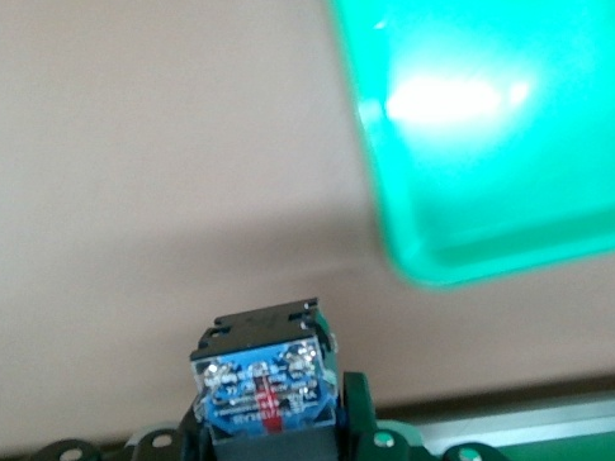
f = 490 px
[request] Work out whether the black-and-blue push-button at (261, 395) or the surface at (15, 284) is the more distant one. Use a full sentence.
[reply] When the black-and-blue push-button at (261, 395) and the surface at (15, 284) are compared by camera distance, the farther is the surface at (15, 284).
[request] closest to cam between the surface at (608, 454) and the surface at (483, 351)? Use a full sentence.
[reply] Weighing the surface at (608, 454) against the surface at (483, 351) for camera distance, the nearer is the surface at (608, 454).
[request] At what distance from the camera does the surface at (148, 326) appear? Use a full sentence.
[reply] The range from the camera to the surface at (148, 326) is 32 cm.
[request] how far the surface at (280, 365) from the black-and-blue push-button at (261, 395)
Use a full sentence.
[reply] A string stretched from the surface at (280, 365) to the black-and-blue push-button at (261, 395) would measure 1 cm.
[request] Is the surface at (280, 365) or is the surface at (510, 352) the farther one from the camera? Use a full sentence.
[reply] Between the surface at (280, 365) and the surface at (510, 352), the object deeper in the scene is the surface at (510, 352).
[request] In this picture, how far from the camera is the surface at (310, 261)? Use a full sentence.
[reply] From the lens, the surface at (310, 261) is about 30 cm away.
